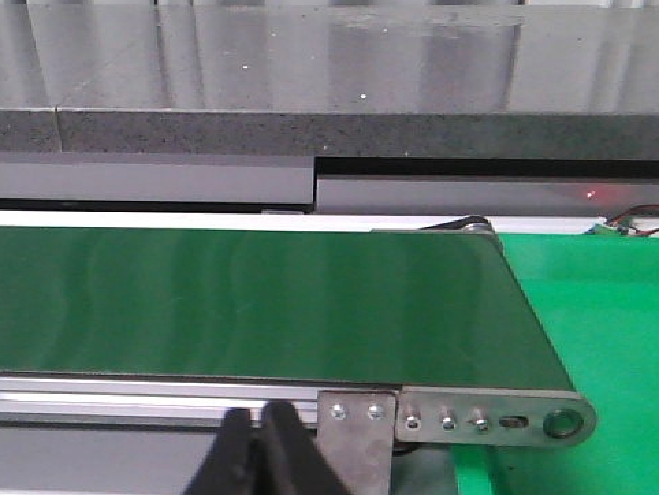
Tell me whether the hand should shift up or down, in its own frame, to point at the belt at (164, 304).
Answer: Down
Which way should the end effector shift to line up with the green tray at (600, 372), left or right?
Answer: Right
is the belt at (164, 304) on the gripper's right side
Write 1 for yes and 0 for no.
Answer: 0
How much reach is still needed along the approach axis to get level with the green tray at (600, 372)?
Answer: 26.5 cm
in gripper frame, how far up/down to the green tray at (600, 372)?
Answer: 12.8 cm down
